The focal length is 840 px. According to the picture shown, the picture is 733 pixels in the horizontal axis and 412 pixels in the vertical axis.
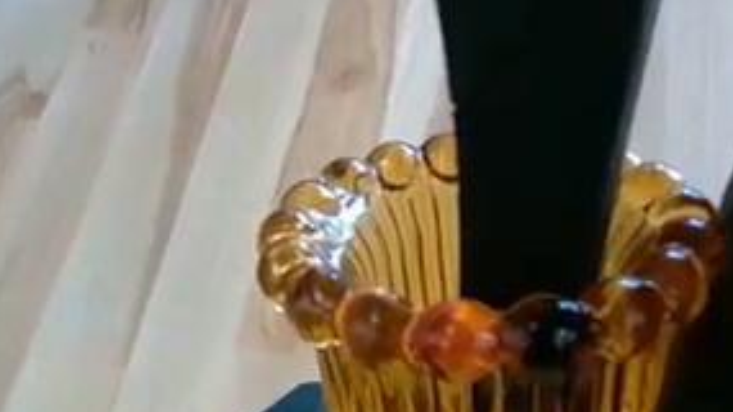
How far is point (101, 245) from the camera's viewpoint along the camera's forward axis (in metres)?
0.39

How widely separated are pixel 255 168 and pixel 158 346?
9.7 cm

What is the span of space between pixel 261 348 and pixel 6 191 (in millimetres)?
163

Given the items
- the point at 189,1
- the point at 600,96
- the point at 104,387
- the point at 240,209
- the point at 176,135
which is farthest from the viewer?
the point at 189,1

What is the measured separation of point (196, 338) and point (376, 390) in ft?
0.95

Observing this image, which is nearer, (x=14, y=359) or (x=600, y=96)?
(x=600, y=96)

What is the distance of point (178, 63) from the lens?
0.45 metres

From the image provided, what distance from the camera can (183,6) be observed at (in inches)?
18.83

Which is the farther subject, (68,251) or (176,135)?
(176,135)

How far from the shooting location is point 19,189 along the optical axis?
16.55 inches

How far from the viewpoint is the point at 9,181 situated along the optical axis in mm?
425

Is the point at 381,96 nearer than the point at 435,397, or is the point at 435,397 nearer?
the point at 435,397

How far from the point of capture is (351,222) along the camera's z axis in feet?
0.31

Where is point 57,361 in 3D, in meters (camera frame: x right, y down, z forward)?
(-0.130, 0.067, 0.361)

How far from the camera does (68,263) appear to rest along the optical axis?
39.0cm

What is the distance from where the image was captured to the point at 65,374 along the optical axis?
0.36 meters

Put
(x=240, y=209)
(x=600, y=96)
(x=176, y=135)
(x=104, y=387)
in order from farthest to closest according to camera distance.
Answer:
(x=176, y=135), (x=240, y=209), (x=104, y=387), (x=600, y=96)

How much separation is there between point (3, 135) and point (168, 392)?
181 millimetres

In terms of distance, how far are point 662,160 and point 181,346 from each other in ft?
0.74

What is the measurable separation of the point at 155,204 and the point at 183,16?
0.12 metres

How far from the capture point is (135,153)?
0.42 m

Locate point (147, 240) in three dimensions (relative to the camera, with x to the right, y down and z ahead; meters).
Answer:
(-0.099, 0.017, 0.391)

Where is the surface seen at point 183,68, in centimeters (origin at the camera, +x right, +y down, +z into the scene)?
(-9.3, -7.0, 45.1)
